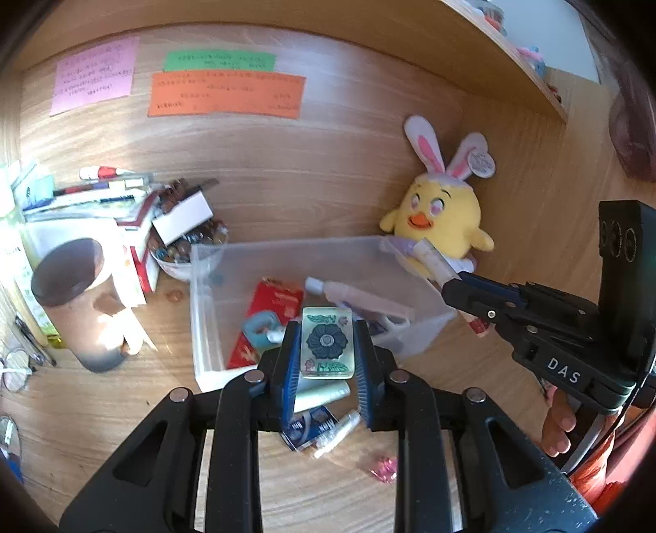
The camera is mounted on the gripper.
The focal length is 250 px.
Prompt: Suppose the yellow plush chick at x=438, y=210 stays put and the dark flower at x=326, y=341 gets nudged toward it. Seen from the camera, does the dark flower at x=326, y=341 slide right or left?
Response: right

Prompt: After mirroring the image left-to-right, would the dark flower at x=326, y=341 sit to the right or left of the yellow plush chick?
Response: right

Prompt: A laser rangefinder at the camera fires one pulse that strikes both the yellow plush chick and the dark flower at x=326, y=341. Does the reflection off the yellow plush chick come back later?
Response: yes

